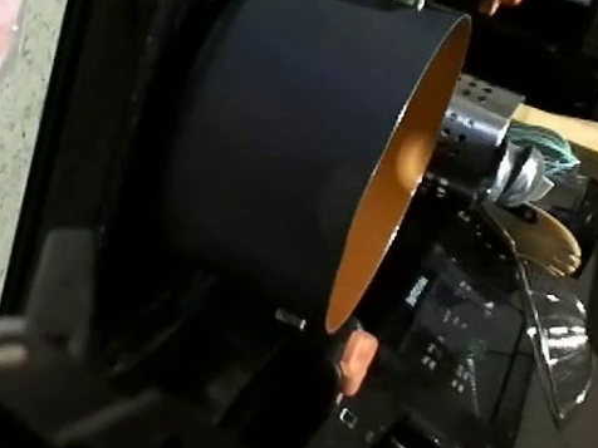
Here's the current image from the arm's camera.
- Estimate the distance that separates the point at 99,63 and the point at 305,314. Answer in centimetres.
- About 19.6 centimetres
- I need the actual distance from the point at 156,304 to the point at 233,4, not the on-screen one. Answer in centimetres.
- About 26.5 centimetres
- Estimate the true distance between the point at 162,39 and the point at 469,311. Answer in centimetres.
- About 50.3 centimetres
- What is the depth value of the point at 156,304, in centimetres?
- About 71.2 centimetres
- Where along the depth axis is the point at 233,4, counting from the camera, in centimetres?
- About 54.7 centimetres
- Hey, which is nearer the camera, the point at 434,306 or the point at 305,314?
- The point at 305,314
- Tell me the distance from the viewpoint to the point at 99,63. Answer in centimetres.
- About 50.2 centimetres
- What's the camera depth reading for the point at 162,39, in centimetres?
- About 50.2 centimetres
